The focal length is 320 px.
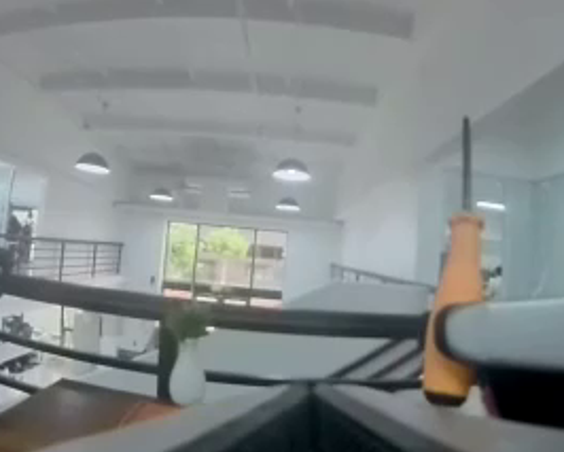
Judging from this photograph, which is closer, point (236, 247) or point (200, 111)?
point (200, 111)

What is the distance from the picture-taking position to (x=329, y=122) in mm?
5490

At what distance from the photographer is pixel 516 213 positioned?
12.133 ft

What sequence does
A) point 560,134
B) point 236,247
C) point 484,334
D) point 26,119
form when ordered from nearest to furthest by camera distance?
1. point 484,334
2. point 560,134
3. point 26,119
4. point 236,247

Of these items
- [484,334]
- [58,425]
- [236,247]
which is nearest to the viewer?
[484,334]

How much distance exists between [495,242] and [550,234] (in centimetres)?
74.7

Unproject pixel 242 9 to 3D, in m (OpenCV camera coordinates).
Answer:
(-0.345, -1.837, 2.423)

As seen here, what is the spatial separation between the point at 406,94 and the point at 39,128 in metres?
5.692

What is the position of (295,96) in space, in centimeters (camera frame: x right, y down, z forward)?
(20.0, -195.8, 464.6)

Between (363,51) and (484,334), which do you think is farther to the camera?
(363,51)

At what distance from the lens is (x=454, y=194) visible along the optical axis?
11.968ft

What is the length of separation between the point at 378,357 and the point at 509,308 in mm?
2638

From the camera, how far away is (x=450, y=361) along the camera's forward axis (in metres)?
0.128

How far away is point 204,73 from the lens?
4575mm

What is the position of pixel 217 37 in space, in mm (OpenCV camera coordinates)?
(-836, -2402, 3718)

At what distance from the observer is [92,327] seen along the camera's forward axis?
625.1cm

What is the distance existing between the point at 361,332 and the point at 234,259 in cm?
528.5

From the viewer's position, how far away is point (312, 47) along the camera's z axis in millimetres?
3800

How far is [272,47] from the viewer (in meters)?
3.873

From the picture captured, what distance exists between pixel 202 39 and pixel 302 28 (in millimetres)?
1303

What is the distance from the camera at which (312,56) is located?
398.8 centimetres

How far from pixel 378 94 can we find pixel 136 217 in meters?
5.296

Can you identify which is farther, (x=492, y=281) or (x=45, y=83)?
(x=45, y=83)
